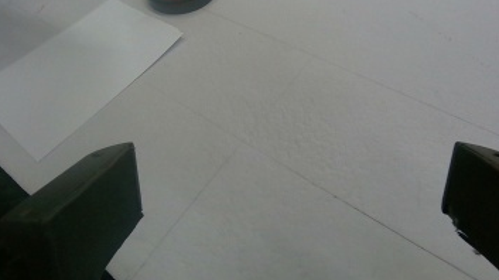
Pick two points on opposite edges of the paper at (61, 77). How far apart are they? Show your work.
Actual span ≈ 14.5 cm
Edges: (4, 126), (139, 12)
Apparent span = √((139 - 4)² + (126 - 12)²) = 177 px
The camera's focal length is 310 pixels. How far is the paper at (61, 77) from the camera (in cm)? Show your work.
Distance = focal length · actual span / apparent span = 310 · 14.5 / 177 = 25.4 cm
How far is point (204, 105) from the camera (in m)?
0.224
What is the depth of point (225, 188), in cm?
18.9
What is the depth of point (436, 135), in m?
0.196
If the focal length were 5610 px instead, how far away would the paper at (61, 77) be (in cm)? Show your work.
Distance = focal length · actual span / apparent span = 5610 · 14.5 / 177 = 459.6 cm
